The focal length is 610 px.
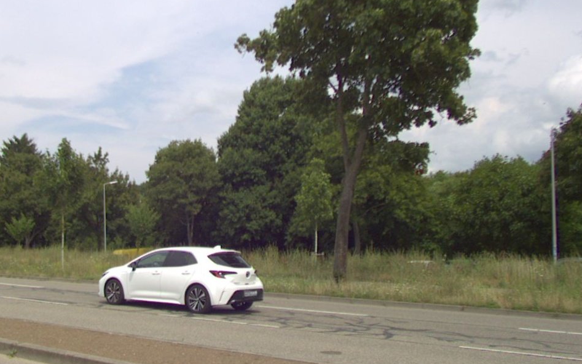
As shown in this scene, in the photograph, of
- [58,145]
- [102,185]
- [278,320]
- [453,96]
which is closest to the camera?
[278,320]

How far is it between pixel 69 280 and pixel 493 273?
1623 centimetres

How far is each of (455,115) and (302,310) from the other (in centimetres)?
942

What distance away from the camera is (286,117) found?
1860 inches

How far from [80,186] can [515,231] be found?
84.7 feet

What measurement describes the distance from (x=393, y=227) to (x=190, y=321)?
32.0m

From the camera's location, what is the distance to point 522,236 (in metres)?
39.8

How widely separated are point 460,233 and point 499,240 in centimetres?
490

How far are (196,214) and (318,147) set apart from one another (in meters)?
10.4

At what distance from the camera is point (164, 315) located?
11876mm

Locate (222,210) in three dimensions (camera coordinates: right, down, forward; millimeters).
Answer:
(-5308, 2143, 47398)

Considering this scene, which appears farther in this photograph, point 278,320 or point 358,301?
point 358,301

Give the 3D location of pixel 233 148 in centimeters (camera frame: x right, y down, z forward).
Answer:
(-461, -263, 4930)

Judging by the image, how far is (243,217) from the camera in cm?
4510

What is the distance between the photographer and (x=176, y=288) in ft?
43.2

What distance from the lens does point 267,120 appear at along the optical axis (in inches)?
1878

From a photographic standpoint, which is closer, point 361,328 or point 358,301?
point 361,328

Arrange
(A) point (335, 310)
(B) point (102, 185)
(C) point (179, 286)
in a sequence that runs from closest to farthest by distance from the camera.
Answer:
1. (C) point (179, 286)
2. (A) point (335, 310)
3. (B) point (102, 185)

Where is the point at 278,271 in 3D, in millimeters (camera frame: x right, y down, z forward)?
(-280, 1736, 12347)

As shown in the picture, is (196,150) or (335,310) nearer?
(335,310)

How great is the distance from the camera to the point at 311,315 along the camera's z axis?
516 inches

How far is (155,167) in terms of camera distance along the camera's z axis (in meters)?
46.6

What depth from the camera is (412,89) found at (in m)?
19.3
